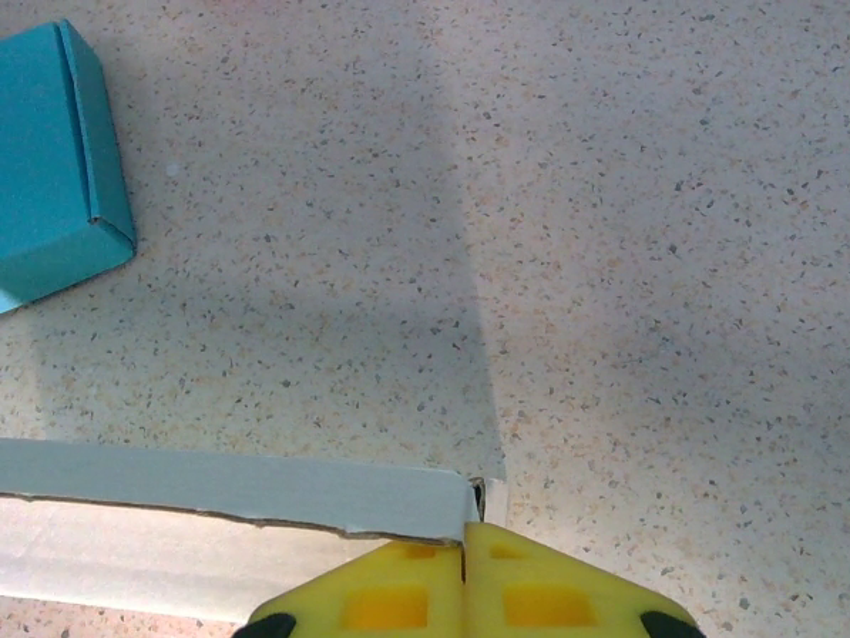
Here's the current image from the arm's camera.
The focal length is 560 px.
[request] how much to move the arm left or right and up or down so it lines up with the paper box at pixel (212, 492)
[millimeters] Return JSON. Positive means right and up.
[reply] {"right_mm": -42, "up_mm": 10}
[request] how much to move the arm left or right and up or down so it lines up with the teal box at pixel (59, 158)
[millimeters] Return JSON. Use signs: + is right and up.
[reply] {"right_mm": -193, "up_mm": 37}
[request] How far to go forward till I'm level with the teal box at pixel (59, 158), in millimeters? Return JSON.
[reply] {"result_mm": 207}
